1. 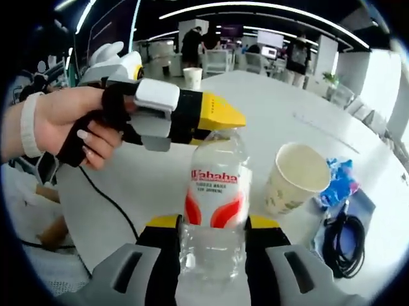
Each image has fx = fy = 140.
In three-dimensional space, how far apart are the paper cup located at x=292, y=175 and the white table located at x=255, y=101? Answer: About 13.4 inches.
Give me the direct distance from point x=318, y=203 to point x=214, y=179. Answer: About 7.0 inches.
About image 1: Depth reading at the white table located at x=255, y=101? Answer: About 16.4 inches.
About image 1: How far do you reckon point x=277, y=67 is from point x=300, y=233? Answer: About 128.0 inches.
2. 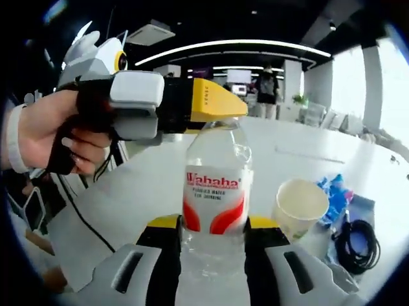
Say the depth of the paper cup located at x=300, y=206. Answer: About 5.7 inches.
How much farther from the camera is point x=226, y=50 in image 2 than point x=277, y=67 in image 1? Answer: 55.1 inches.
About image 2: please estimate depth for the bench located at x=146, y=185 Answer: About 11.1 inches.
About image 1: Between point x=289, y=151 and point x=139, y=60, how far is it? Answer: About 8.0 inches.
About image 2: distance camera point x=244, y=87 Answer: About 117.9 inches.
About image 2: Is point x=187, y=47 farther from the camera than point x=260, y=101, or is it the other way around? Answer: Point x=187, y=47.
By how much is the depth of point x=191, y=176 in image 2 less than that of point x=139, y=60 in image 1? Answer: 1.1 inches.
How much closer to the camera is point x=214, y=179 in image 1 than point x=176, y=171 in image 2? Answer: 9.6 inches.
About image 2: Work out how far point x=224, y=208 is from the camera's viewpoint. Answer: About 3.3 inches.
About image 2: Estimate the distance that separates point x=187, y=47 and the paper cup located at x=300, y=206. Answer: About 183.3 inches.
